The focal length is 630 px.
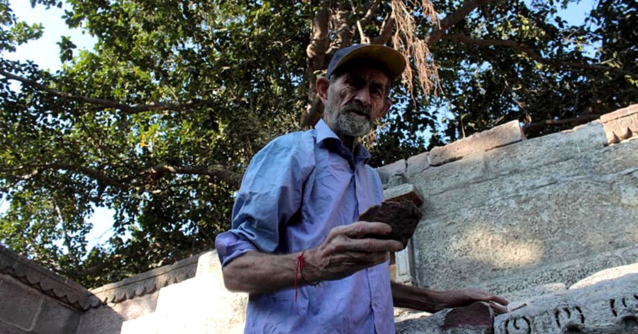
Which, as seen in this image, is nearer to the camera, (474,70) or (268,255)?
(268,255)

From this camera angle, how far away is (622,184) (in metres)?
2.97

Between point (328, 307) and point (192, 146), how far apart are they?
8.79m

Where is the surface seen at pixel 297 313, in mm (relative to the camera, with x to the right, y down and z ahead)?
(-65, 435, 1877)

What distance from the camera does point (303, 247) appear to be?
2.04m

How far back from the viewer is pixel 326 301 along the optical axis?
1.91 metres

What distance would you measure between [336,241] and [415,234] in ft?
6.07

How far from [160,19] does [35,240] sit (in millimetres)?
4852

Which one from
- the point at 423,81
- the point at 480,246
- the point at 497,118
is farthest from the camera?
the point at 497,118

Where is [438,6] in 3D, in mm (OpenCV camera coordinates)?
(1872, -2514, 9879)

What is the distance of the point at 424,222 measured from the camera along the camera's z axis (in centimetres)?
350

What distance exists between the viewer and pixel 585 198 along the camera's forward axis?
302 cm

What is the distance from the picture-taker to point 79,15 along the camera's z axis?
915cm

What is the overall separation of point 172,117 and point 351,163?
8.33 meters

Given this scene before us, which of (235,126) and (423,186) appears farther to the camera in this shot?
(235,126)

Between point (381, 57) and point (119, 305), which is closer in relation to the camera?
point (381, 57)

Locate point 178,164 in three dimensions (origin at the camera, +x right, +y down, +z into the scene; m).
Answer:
(-2.28, -0.04, 10.24)

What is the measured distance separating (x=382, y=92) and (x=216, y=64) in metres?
7.01

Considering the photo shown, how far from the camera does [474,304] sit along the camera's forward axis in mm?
2100

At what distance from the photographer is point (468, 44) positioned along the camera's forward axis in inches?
392

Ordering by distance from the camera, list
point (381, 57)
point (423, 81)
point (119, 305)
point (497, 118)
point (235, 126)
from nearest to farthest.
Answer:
point (381, 57) < point (119, 305) < point (423, 81) < point (235, 126) < point (497, 118)

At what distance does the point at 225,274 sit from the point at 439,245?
1.67 m

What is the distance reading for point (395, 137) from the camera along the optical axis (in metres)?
9.90
